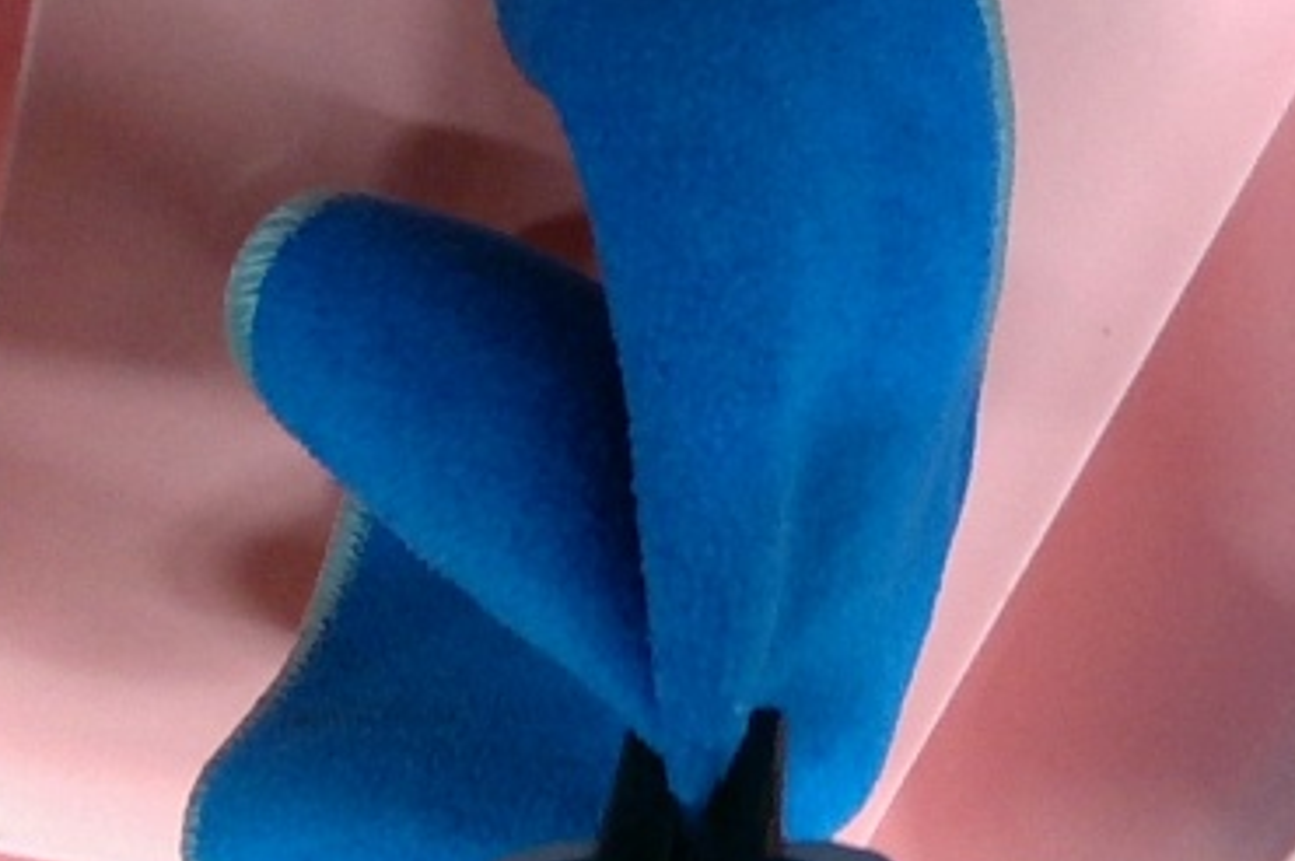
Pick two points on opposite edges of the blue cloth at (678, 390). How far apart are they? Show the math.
Real span ≈ 9.5 cm
Edges: (240, 354), (973, 415)
Span in pixels = √((973 - 240)² + (415 - 354)²) = 736 px
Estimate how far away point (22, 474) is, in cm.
26.0
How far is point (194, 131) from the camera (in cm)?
23.6
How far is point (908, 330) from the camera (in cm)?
16.9
